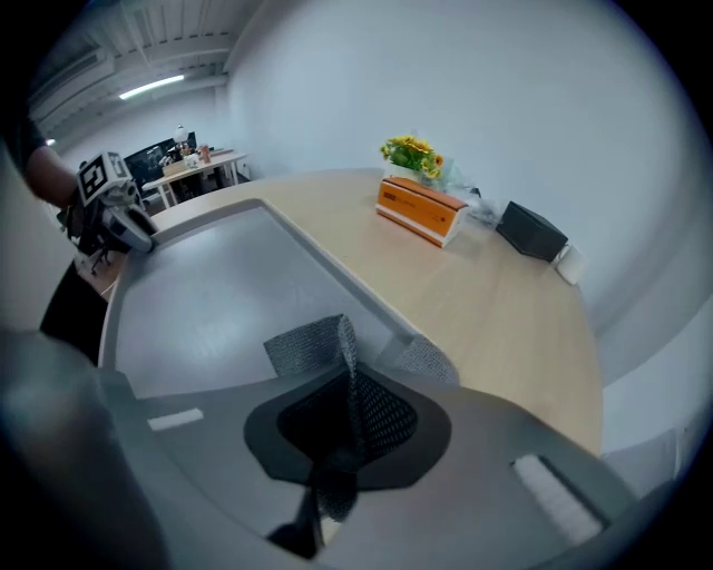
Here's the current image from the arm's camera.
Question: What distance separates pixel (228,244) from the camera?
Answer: roughly 19 centimeters

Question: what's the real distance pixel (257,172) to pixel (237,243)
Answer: roughly 283 centimeters

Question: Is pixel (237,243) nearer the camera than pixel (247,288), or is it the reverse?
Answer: pixel (247,288)

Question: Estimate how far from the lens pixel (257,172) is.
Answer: roughly 208 centimeters

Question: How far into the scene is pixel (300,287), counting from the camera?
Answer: roughly 16 centimeters

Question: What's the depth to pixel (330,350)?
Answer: roughly 12 centimeters

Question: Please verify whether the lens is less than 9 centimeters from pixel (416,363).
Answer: no

